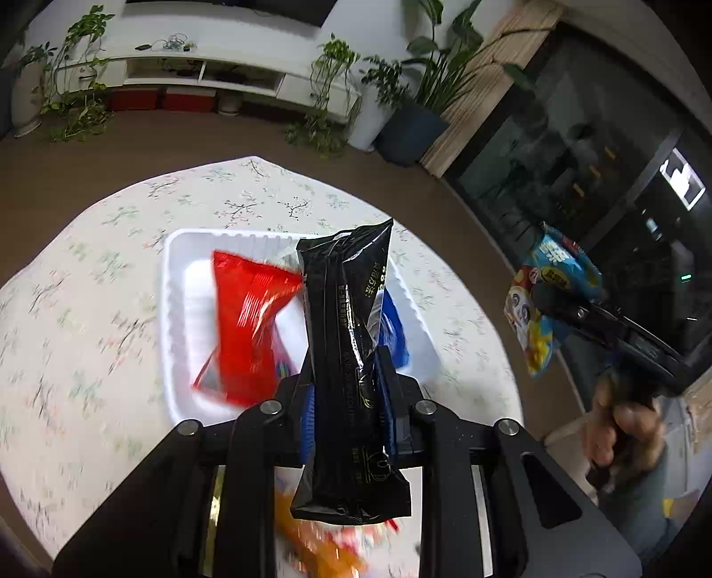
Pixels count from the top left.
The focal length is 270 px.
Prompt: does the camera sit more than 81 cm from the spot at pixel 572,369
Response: Yep.

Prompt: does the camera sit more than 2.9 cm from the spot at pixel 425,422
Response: Yep.

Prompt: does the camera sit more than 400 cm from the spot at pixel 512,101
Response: Nope.

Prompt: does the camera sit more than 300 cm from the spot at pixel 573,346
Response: Nope.

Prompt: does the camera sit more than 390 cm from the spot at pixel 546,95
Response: Nope.

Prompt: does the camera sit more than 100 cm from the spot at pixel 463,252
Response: Yep.

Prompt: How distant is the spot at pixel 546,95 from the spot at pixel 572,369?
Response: 257 cm.

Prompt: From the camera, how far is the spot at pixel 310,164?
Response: 148 cm.

